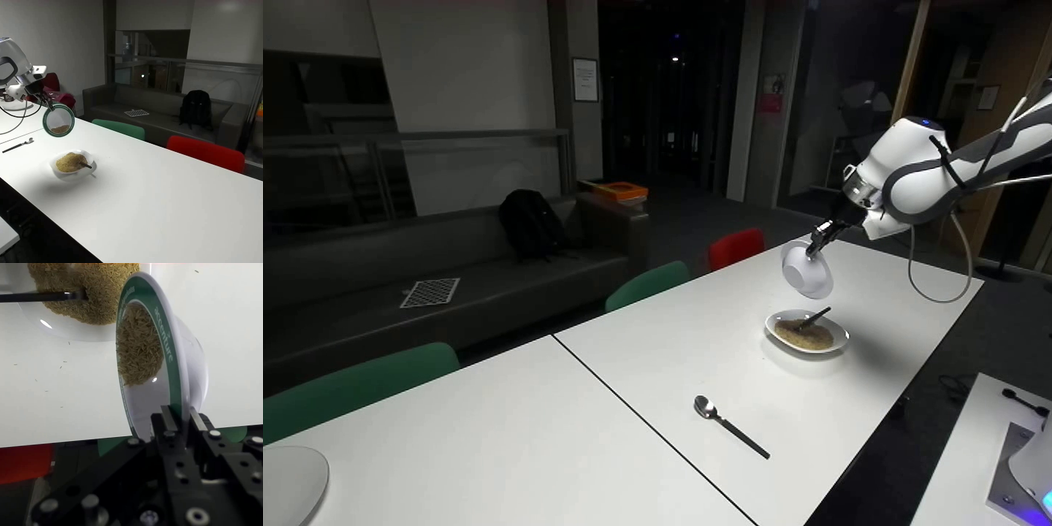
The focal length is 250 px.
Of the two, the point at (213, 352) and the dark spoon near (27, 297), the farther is the point at (213, 352).
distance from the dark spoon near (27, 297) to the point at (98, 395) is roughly 28.4 centimeters
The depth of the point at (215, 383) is 58.2 centimeters.
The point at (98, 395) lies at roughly 60.3 centimeters from the camera.
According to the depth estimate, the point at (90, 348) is 49.7 centimeters from the camera.
